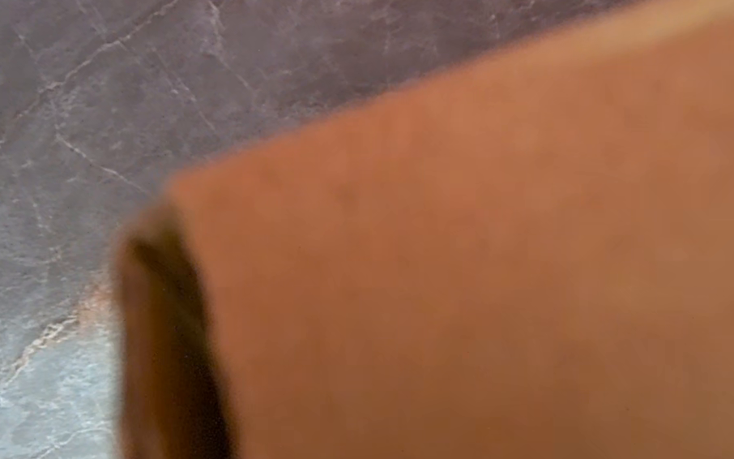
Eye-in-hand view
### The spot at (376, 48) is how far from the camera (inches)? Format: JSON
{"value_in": 6.3}

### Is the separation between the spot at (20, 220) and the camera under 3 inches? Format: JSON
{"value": false}

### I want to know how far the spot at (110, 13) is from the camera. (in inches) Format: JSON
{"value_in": 6.1}

